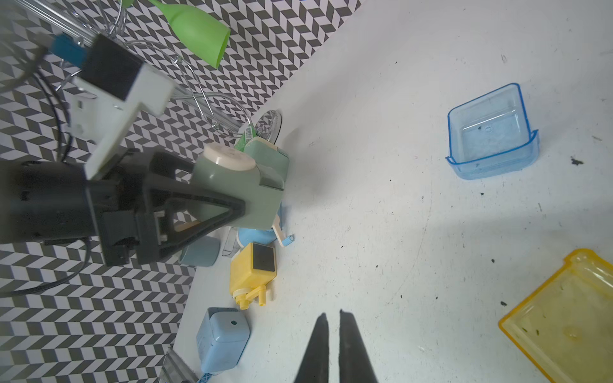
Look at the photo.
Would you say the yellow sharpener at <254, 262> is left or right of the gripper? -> left
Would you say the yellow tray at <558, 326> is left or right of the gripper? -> right
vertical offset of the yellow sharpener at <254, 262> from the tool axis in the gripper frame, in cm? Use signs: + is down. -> +13.6
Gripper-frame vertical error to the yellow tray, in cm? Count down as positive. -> +2.7
